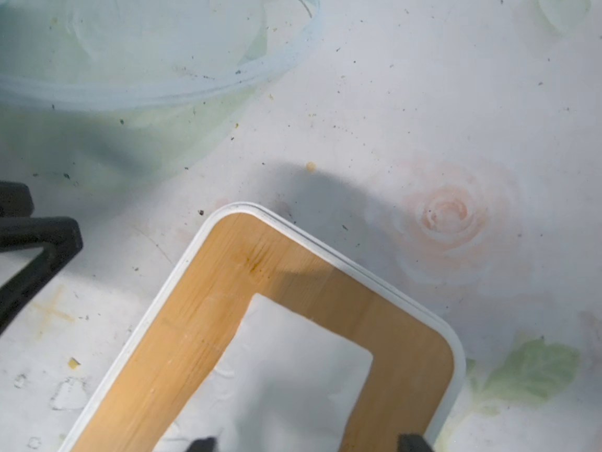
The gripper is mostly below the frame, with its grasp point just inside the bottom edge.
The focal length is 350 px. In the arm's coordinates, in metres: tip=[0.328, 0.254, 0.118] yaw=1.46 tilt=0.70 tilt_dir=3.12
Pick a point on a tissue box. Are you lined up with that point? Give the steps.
Tissue box: pixel (225, 273)
Spot straight below the gripper: (311, 392)
Gap right in the image ≈ -0.035 m
Gap up in the image ≈ 0.052 m
Image right, in the arm's axes = (cos(yaw), sin(yaw)) = (cos(1.46), sin(1.46)) = (0.111, 0.994)
Image up, in the arm's axes = (-sin(yaw), cos(yaw)) = (-0.994, 0.111)
Move = gap right × image right + gap up × image up = -0.035 × (0.111, 0.994) + 0.052 × (-0.994, 0.111) = (-0.056, -0.029) m
New position = tip + move = (0.328, 0.254) + (-0.056, -0.029) = (0.272, 0.225) m
Distance to move = √((-0.056)² + (-0.029)²) = 0.063 m
Lined up (within 0.02 m)? 0.063 ≥ 0.02, so no
